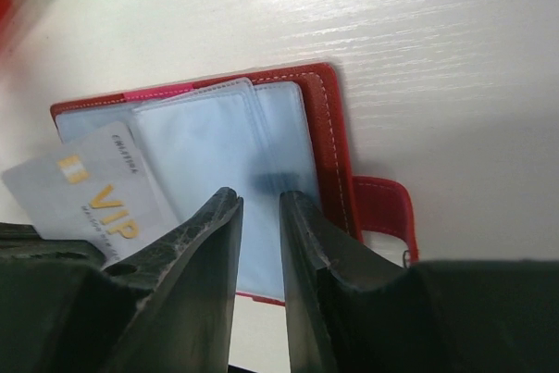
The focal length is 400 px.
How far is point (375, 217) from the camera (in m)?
0.139
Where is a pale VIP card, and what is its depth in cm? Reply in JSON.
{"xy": [83, 192], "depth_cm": 17.1}
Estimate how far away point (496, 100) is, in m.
0.111
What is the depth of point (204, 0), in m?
0.145
